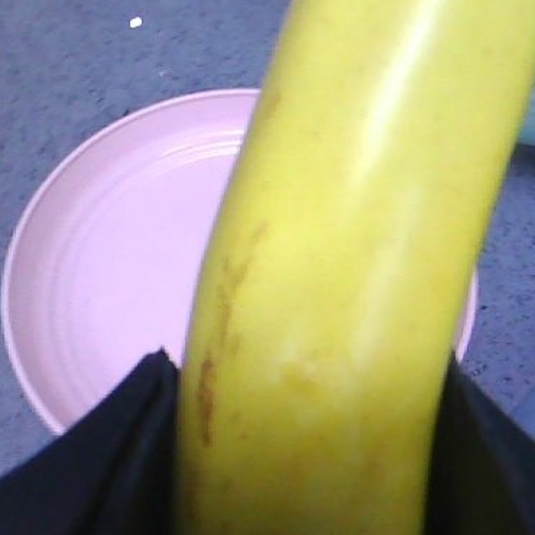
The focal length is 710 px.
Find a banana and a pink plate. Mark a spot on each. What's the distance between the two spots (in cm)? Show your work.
Banana: pixel (357, 206), depth ≈ 8.8 cm
Pink plate: pixel (110, 237), depth ≈ 32.9 cm
Difference in the image plane ≈ 9.9 cm
Depth difference = 32.9 - 8.8 = 24.1 cm
Straight-line distance = sqrt(difference in the image plane^2 + depth difference^2) = sqrt(9.9^2 + 24.1^2) = 26.1 cm
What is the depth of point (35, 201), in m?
0.31
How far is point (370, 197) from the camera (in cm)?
8.8
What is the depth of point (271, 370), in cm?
8.8
